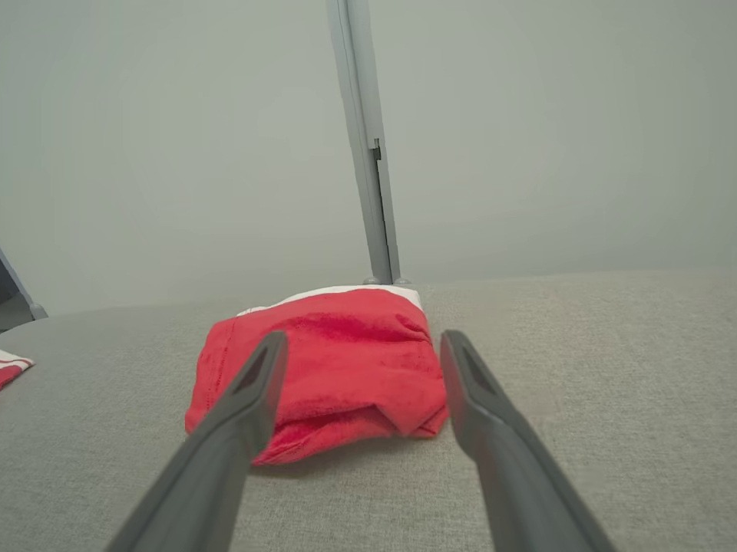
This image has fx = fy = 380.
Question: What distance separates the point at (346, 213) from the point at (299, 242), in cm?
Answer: 11.8 centimetres

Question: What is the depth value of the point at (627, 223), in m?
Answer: 0.632 metres

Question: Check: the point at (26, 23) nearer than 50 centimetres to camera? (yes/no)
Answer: no

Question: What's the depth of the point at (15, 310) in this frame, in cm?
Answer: 171.6 centimetres

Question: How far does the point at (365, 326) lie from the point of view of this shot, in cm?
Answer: 26.2 centimetres

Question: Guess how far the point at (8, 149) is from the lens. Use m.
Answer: 0.798 metres

